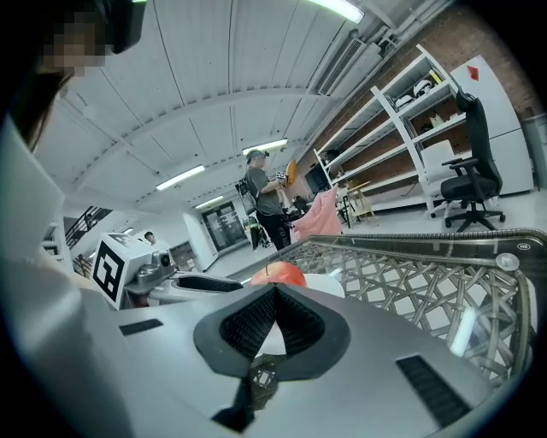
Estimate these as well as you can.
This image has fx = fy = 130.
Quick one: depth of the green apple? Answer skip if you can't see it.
skip
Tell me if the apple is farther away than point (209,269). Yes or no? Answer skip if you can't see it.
No.
